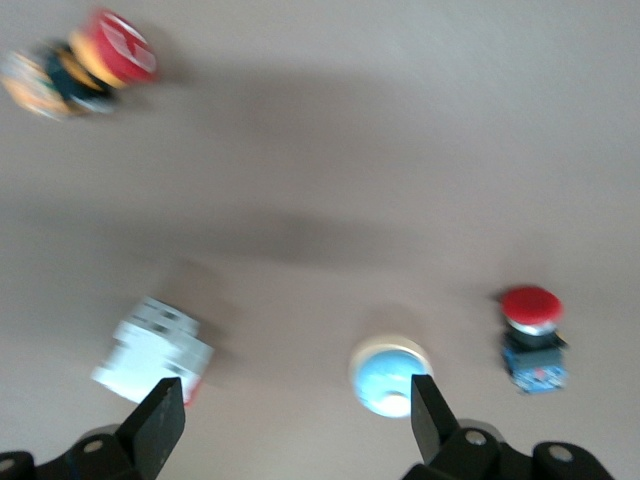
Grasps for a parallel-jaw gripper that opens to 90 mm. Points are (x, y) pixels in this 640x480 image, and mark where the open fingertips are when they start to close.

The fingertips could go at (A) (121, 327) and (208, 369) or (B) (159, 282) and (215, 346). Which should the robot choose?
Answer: A

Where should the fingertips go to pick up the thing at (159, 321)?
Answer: [[118, 324], [212, 369]]

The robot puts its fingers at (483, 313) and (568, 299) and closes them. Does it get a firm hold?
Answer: Yes

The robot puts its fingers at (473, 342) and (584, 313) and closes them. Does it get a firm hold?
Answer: Yes

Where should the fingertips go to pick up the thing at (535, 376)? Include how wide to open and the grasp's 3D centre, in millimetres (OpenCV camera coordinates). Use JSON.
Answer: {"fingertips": [[488, 340], [570, 327]], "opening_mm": 59, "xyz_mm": [158, 71, 294]}

